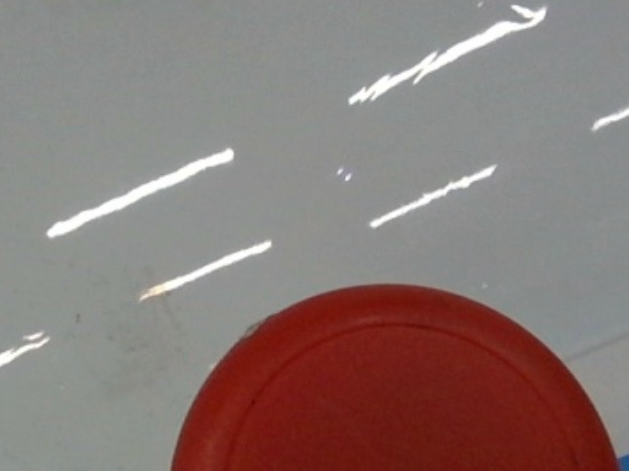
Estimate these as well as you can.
**Question:** Depth reading at the point at [353, 216]?
A) 0.332 meters B) 0.575 meters C) 0.996 meters
**Answer:** B

**Question:** The point at [270, 270] vs the point at [351, 312]: how much deeper into the scene is the first?
A) 0.990 meters B) 0.263 meters C) 0.135 meters D) 0.510 meters
**Answer:** D

**Question:** Of the point at [417, 9] and the point at [530, 385], which one is farther from the camera?
A) the point at [417, 9] B) the point at [530, 385]
**Answer:** A

**Question:** How far from the point at [328, 211] is the point at [530, 385]?
A) 0.514 meters B) 0.169 meters C) 0.295 meters
**Answer:** A

**Question:** How far back from the lens is the point at [328, 211]?
A) 0.282 meters B) 0.574 meters C) 1.169 meters
**Answer:** B

